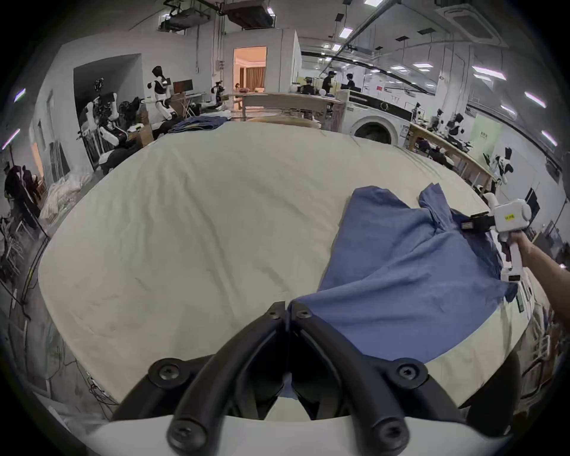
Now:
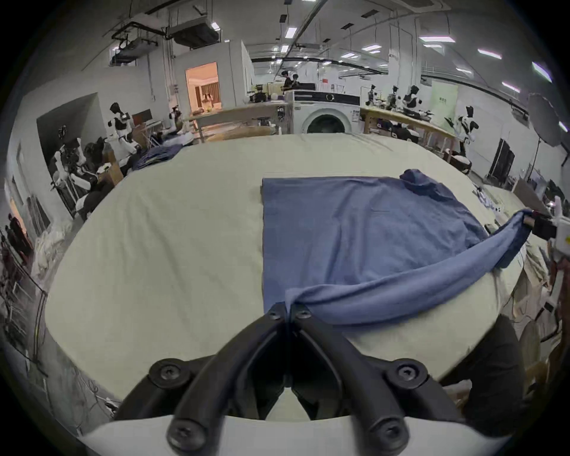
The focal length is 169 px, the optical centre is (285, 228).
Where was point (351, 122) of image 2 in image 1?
[399, 136]
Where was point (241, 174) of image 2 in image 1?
[297, 161]
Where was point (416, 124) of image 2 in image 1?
[456, 153]
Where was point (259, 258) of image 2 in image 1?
[326, 261]
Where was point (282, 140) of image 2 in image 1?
[334, 137]
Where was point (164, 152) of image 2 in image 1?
[207, 121]
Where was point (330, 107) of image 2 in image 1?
[382, 115]
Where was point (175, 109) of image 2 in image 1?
[219, 84]
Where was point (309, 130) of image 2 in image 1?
[356, 134]
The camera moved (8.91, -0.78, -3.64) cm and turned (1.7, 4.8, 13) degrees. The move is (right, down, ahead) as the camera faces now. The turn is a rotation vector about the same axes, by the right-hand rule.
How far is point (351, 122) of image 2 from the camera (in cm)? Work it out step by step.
Match in image 1: (399, 136)
Lens distortion: too large to triangulate
Depth by eye ≈ 120.3 cm
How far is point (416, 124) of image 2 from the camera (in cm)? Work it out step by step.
Match in image 1: (456, 153)
Lens distortion: too large to triangulate
Depth by eye ≈ 113.8 cm
